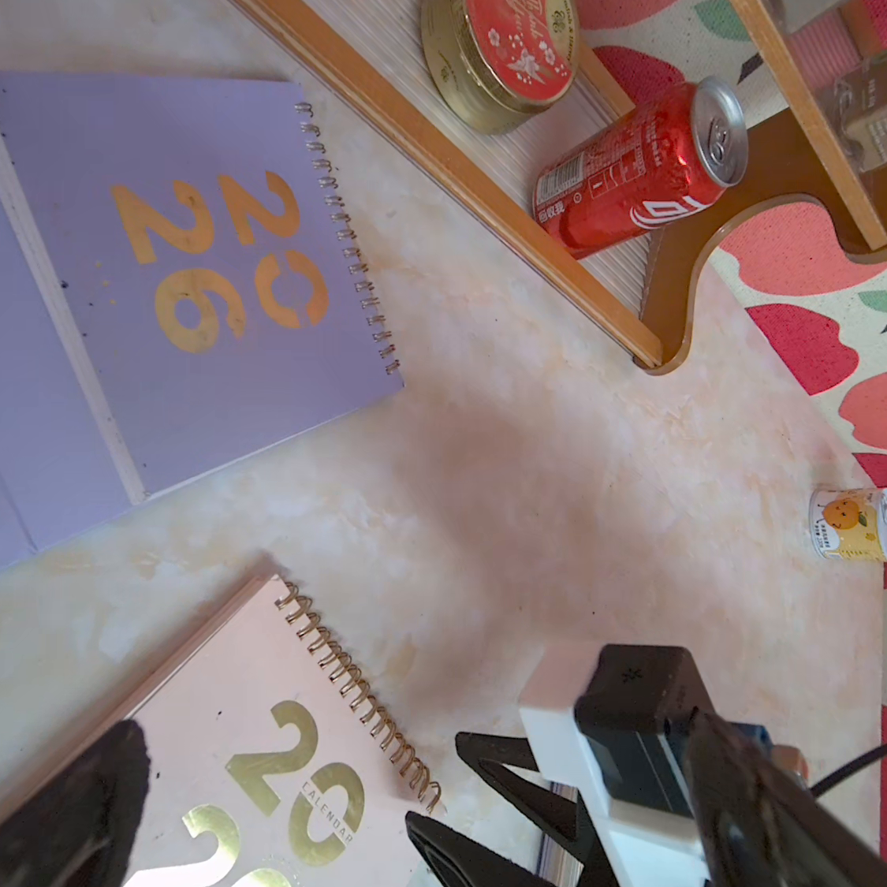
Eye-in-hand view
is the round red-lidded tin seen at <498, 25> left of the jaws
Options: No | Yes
No
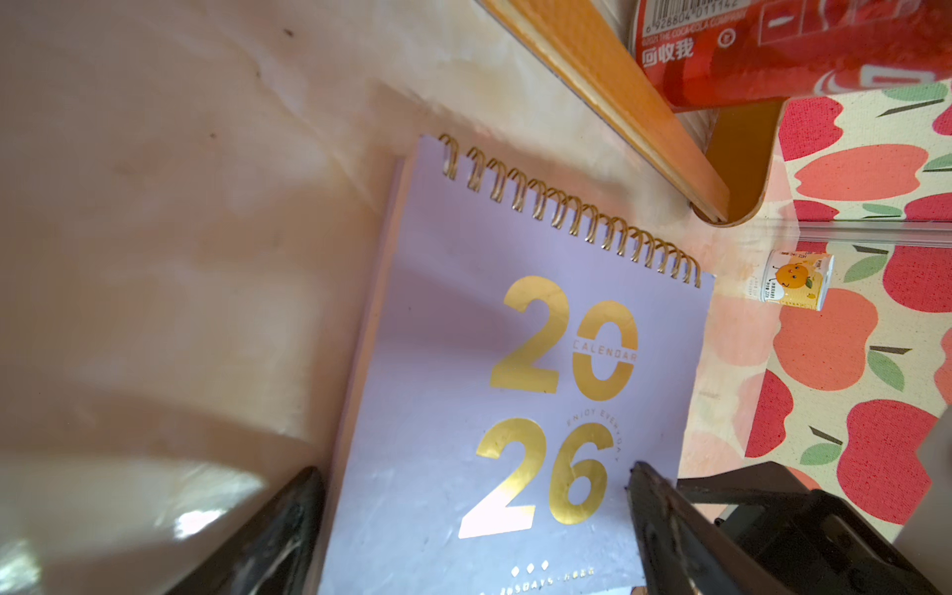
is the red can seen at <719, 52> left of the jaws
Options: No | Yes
No
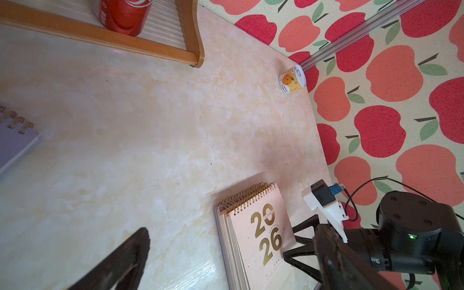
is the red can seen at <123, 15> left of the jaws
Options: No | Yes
Yes
